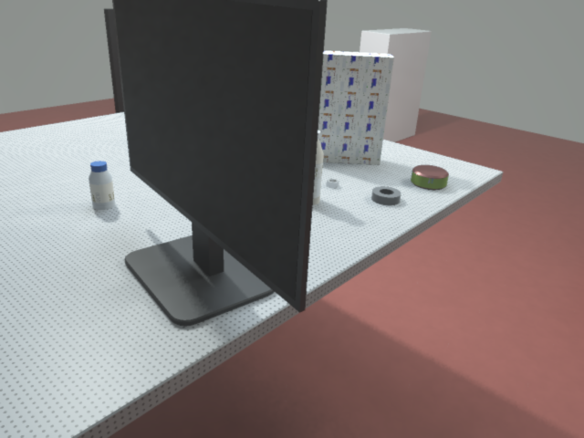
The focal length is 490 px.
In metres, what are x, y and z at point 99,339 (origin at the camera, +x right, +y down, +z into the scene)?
(-0.245, 0.154, 0.620)

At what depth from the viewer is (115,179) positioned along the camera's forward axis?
1103mm

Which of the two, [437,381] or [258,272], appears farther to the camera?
[437,381]

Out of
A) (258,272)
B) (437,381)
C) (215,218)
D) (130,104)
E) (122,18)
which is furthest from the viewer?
(437,381)

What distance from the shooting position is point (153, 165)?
0.799 metres

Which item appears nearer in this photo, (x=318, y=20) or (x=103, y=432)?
(x=318, y=20)

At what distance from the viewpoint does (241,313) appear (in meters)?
0.682

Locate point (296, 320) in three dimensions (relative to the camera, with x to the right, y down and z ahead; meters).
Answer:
(0.017, 0.422, 2.016)

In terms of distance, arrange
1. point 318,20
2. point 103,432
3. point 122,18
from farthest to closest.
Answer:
1. point 122,18
2. point 103,432
3. point 318,20

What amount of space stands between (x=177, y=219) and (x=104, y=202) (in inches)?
5.98

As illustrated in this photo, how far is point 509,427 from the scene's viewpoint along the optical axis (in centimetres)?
157.2

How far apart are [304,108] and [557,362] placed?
1852 mm

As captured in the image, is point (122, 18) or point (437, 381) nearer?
point (122, 18)

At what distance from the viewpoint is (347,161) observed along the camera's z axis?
1271 millimetres

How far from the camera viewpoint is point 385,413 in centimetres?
159.8

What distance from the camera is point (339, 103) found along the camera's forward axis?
47.43 inches

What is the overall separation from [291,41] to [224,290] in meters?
0.392

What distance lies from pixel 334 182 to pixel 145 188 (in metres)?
0.422

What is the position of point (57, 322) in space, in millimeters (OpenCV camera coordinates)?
(-312, 138, 646)

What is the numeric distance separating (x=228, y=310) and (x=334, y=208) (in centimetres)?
40.8

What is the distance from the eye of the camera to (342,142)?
124.9 cm

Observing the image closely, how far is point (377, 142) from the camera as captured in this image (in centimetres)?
124.8

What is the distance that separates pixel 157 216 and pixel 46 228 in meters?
0.194
